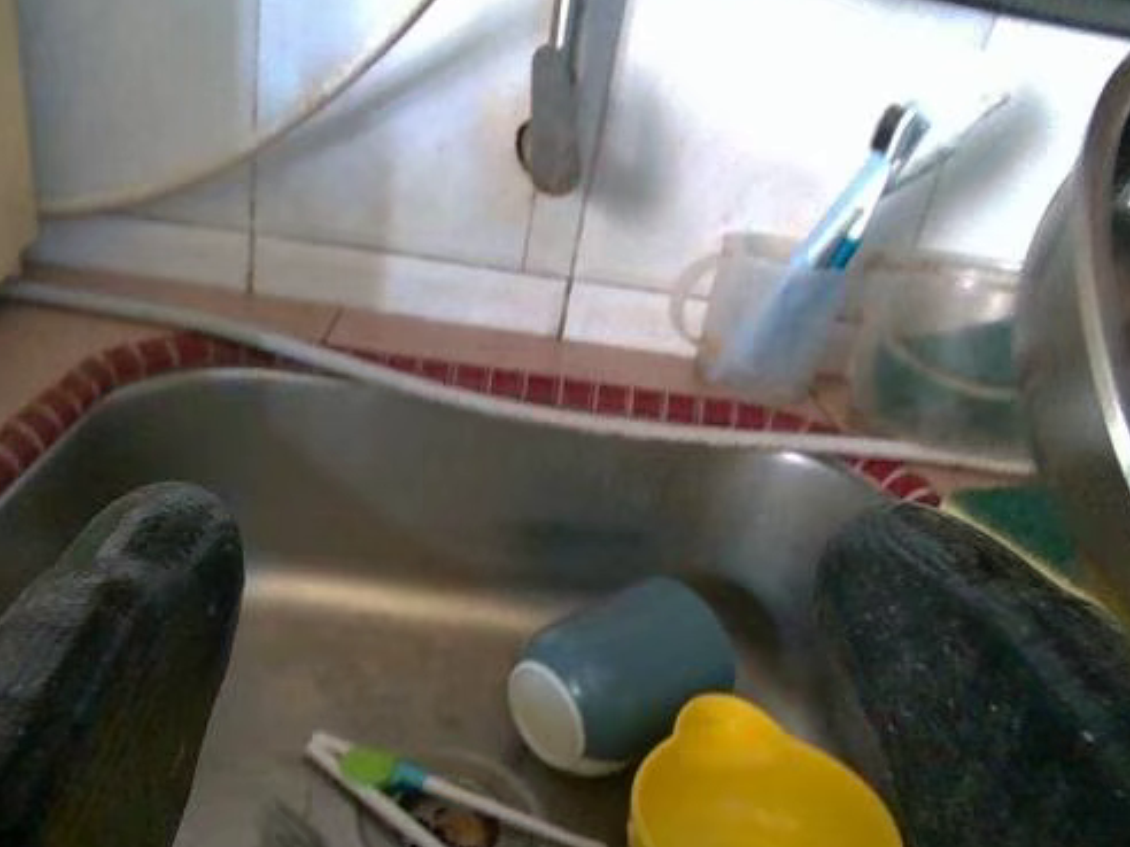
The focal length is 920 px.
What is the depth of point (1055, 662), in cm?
7.0
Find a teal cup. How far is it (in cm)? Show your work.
Location: (600, 685)
Edges: (525, 738), (712, 613)
Size in pixels = √((712 − 525)² + (738 − 613)²) = 225 px
Actual size ≈ 11.5 cm
Depth = focal length × actual size / size in pixels = 920 × 11.5 / 225 = 47.0 cm
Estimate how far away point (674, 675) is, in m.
0.450
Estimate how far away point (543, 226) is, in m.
0.543
